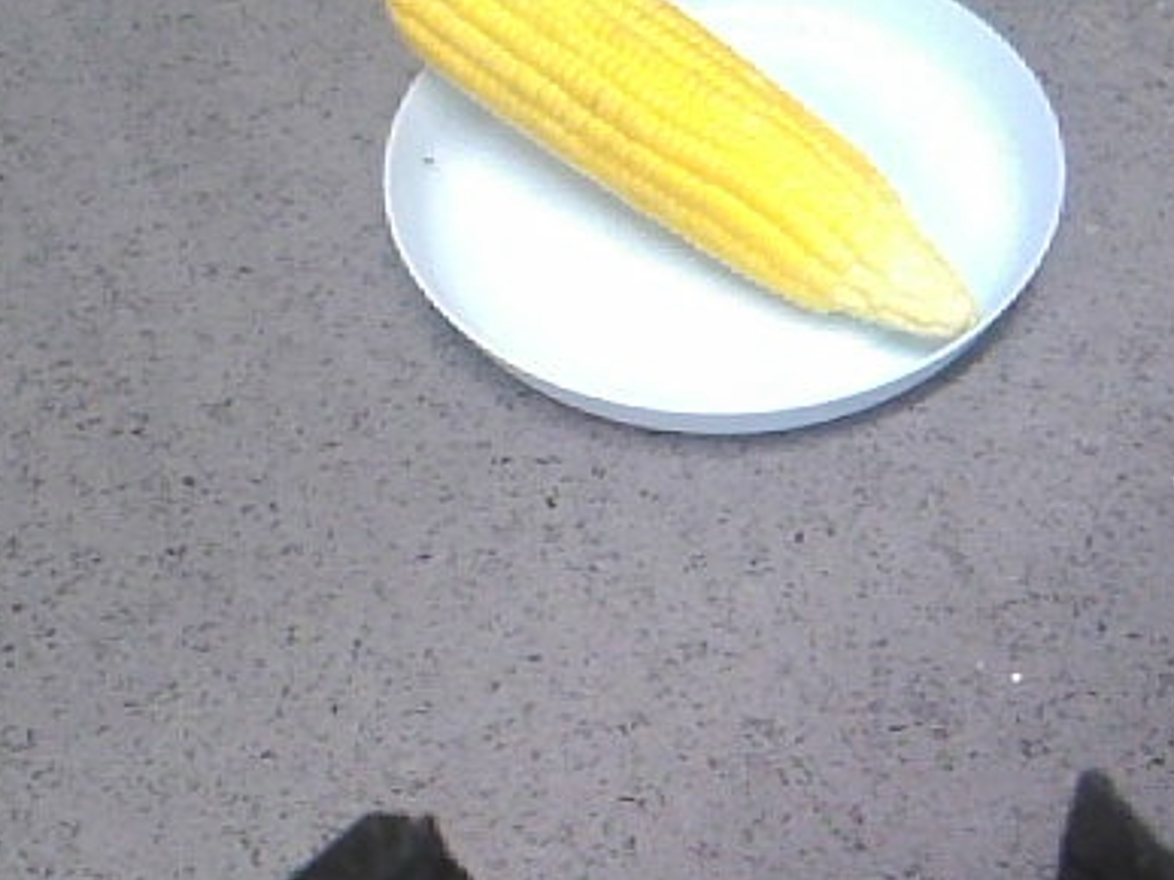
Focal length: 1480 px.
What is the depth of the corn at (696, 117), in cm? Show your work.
Physical span ≈ 4.6 cm
Edge pixels: (635, 207), (740, 54)
Span in pixels = √((740 - 635)² + (207 - 54)²) = 186 px
Depth = focal length × physical span / span in pixels = 1480 × 4.6 / 186 = 36.6 cm
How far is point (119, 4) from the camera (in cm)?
47.4
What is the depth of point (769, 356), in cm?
38.4
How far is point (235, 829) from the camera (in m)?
0.318
